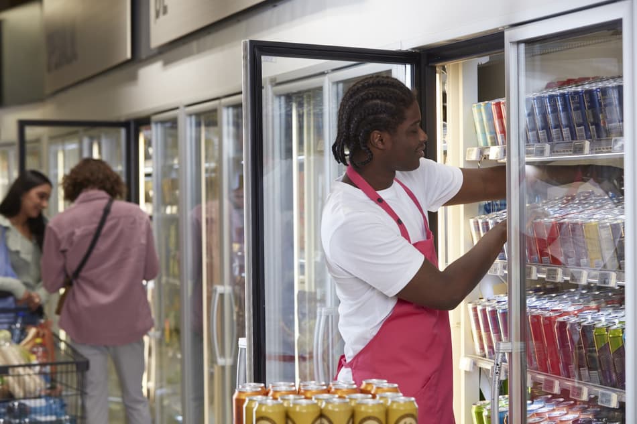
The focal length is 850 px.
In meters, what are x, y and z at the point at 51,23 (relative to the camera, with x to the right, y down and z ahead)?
(-2.66, -1.88, 8.46)

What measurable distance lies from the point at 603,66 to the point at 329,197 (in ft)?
3.09

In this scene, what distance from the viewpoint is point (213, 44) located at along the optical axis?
516 cm

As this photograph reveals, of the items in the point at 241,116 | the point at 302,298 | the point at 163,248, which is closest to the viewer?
the point at 302,298

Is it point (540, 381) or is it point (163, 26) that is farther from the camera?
point (163, 26)

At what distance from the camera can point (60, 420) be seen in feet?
14.5

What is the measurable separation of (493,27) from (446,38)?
0.28 meters

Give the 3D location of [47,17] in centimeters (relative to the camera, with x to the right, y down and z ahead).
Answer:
(-276, -199, 864)

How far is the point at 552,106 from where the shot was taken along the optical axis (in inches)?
110

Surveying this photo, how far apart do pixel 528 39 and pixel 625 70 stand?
0.41 meters

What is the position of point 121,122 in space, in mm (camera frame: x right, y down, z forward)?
(-1497, -678, 6441)

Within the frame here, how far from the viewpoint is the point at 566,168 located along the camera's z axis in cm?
283

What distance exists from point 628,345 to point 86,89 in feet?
20.3

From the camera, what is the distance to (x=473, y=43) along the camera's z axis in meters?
3.11

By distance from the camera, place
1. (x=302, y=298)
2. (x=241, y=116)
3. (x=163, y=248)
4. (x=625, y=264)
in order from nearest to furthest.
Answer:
1. (x=625, y=264)
2. (x=302, y=298)
3. (x=241, y=116)
4. (x=163, y=248)

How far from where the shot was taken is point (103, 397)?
202 inches

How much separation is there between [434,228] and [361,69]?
749 mm

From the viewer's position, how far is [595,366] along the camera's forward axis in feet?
8.91

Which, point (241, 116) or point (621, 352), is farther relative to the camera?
point (241, 116)

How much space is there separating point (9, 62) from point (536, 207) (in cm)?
1038

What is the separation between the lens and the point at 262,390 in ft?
6.89

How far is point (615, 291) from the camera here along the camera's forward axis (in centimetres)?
282
